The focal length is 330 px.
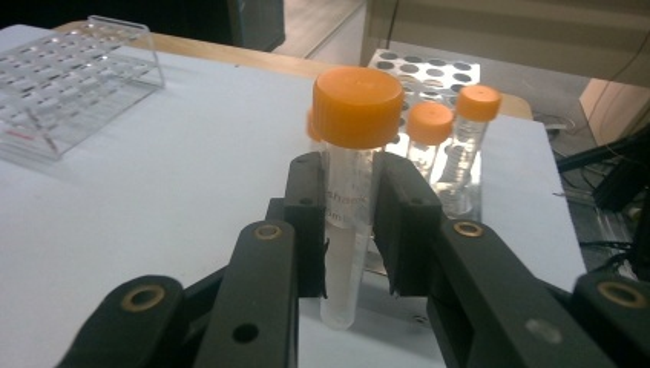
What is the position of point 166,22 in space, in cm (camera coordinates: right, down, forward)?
(-65.0, -67.2, 136.2)

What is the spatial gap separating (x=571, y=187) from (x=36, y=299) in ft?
5.43

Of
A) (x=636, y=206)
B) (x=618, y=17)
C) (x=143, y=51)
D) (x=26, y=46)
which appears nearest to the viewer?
(x=26, y=46)

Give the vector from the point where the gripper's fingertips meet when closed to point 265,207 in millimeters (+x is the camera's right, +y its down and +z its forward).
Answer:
(-57, 11, 166)

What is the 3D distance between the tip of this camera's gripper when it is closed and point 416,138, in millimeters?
62

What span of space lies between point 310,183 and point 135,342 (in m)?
0.05

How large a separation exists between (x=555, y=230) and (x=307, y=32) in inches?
96.93

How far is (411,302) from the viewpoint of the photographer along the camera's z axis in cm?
19.8

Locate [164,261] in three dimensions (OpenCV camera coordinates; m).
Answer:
(-0.114, 0.055, 0.237)

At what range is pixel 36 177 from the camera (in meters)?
0.29

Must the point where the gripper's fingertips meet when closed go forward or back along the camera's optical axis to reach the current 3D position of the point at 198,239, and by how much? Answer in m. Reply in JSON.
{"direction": "forward", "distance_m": 0.139}

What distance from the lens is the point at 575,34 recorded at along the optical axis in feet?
3.98

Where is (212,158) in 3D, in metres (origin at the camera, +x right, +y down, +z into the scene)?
(-0.108, -0.025, 0.321)

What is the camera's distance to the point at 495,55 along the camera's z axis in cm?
135.7

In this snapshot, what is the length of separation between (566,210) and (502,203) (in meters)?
0.06

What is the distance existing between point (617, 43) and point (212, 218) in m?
1.55

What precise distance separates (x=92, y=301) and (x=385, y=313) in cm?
19.0

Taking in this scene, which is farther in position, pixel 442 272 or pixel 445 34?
pixel 445 34

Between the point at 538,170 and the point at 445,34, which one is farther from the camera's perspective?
the point at 445,34

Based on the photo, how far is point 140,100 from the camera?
15.28 inches

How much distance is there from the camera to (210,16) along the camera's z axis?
1.42 metres

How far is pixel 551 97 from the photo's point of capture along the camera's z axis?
1.86m

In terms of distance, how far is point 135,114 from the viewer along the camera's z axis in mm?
368

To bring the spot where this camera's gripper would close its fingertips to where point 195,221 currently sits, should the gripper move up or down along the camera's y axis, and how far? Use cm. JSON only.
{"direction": "down", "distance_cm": 2.1}

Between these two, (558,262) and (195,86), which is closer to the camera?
(558,262)

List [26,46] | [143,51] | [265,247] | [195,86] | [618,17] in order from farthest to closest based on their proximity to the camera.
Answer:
[618,17]
[143,51]
[195,86]
[26,46]
[265,247]

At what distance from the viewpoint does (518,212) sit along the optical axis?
286mm
